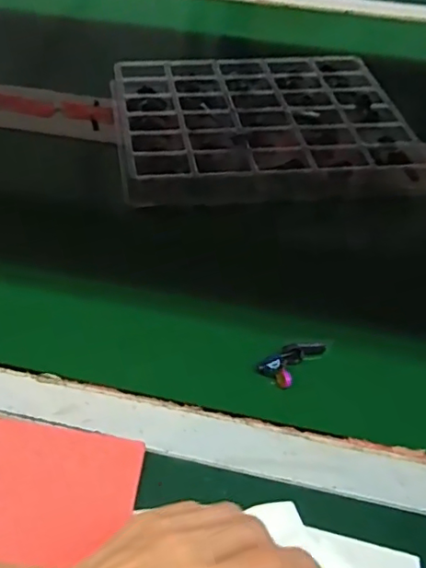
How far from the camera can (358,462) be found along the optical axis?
37.6cm

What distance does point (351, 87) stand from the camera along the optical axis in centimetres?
68.3

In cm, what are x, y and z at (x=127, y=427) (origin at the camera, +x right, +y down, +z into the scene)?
(-6.0, 10.2, 37.3)

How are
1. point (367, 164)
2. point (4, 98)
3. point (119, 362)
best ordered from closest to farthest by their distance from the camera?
point (119, 362) → point (367, 164) → point (4, 98)

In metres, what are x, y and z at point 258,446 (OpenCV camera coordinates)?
(0.030, 0.114, 0.376)

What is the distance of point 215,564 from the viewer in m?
0.233

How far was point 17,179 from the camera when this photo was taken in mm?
1219

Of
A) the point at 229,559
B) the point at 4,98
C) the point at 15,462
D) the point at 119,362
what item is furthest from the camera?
the point at 4,98

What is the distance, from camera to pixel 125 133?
573mm

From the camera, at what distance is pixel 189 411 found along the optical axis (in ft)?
1.277

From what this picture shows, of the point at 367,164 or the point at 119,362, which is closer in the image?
the point at 119,362

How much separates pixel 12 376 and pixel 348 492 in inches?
9.70

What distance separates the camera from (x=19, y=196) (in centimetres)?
124.1

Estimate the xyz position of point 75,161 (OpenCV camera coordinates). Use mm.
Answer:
(-298, -250, 1207)

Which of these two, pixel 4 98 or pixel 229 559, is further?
pixel 4 98

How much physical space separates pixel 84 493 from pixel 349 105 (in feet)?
1.655

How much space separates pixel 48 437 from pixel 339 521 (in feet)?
0.643

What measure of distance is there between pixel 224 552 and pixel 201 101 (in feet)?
1.640

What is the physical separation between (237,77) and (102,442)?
0.471m

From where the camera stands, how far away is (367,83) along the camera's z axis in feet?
2.258

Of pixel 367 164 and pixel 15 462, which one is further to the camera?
pixel 367 164

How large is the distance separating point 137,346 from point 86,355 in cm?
4.8

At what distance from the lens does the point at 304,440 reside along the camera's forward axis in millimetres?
385
